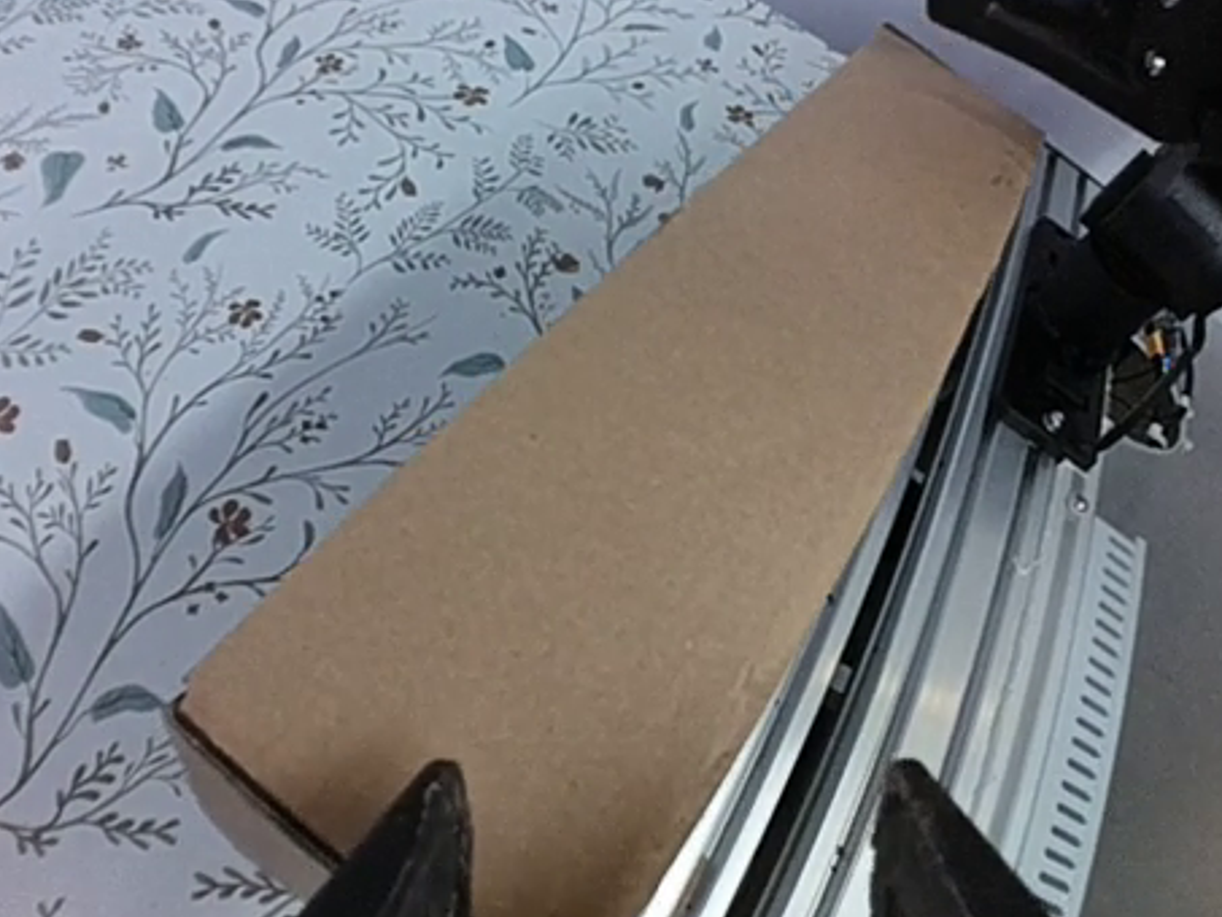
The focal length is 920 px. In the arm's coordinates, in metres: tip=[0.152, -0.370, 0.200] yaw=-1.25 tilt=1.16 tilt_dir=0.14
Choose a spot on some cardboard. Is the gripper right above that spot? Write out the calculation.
Cardboard: pixel (575, 602)
Spot straight below the gripper: (635, 825)
Gap right in the picture ≈ -0.009 m
Gap up in the picture ≈ 0.029 m
Picture right, in the arm's axes = (cos(yaw), sin(yaw)) = (cos(-1.25), sin(-1.25)) = (0.315, -0.949)
Picture up, in the arm's axes = (-sin(yaw), cos(yaw)) = (0.949, 0.315)
Move = gap right · picture right + gap up · picture up = -0.009 · (0.315, -0.949) + 0.029 · (0.949, 0.315) = (0.025, 0.018) m
Target = tip + move = (0.152, -0.370) + (0.025, 0.018) = (0.177, -0.352) m
Length of the move = √(0.025² + 0.018²) = 0.031 m
Lined up (within 0.02 m)? 0.031 ≥ 0.02, so no
